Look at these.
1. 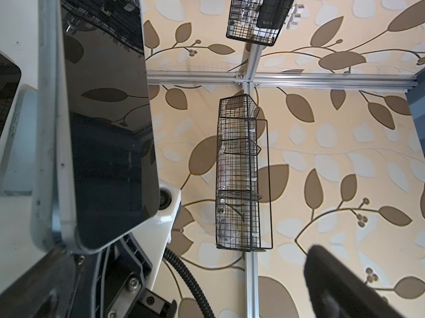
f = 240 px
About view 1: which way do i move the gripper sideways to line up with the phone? left
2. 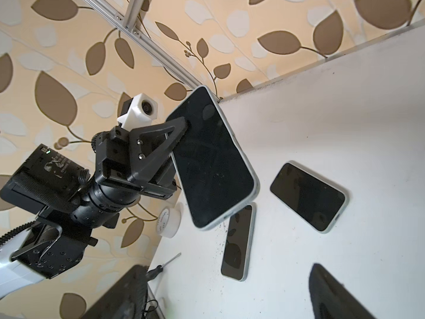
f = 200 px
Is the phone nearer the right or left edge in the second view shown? right
